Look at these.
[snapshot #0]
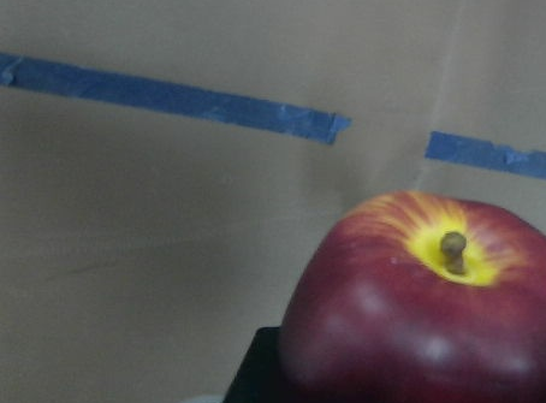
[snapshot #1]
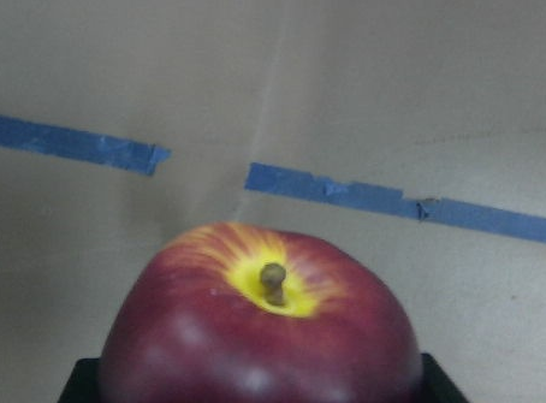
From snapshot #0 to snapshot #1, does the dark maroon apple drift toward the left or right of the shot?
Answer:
Left.
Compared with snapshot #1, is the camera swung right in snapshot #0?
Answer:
No.
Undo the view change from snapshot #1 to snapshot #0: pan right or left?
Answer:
Right.
